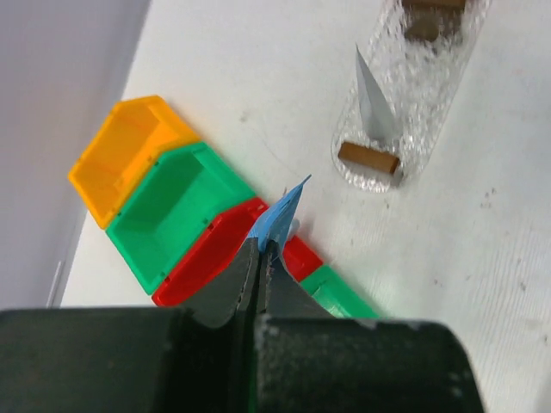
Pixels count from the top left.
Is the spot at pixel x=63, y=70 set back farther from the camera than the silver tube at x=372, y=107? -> Yes
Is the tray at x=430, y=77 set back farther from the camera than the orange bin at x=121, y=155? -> No
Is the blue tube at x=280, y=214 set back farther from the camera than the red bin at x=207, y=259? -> No
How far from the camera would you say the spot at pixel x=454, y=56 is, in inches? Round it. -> I'd say 15in.
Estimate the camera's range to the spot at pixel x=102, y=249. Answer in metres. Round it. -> The depth is 0.58m.
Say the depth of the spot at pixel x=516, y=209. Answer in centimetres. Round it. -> Somewhere near 35cm.
